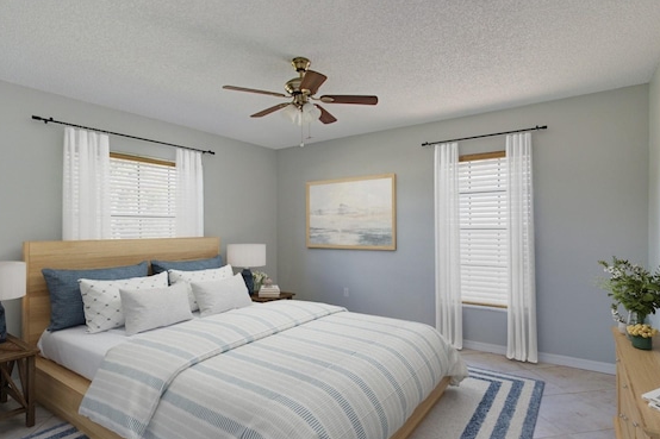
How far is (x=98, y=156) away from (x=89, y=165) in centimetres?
13

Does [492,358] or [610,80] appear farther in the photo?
[492,358]

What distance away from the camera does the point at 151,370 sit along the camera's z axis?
213 centimetres

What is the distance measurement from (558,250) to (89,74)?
14.6 ft

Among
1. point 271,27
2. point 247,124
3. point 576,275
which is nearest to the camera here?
point 271,27

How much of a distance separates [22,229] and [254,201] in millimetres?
2629

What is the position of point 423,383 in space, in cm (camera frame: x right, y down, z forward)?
(64, 111, 245)

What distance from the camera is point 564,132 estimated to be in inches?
138

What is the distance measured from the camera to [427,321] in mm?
4344

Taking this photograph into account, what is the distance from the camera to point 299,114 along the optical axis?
2838mm

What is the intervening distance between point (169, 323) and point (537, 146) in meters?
3.81

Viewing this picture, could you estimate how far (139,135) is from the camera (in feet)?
13.4

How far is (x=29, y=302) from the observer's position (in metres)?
3.16

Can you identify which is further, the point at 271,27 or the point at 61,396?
the point at 61,396

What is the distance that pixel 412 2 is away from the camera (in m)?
2.01

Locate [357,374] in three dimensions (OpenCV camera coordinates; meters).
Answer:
(0.16, 0.88, 2.06)

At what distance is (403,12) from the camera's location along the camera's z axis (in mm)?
2098

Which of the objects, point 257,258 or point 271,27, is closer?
point 271,27

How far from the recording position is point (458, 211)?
13.5 ft

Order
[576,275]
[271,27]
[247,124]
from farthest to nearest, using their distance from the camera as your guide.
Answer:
1. [247,124]
2. [576,275]
3. [271,27]

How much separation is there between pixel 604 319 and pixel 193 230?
444 centimetres

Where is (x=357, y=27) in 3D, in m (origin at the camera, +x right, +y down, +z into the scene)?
(0.18, -1.18, 2.27)

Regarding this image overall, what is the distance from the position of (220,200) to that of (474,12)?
12.2 feet
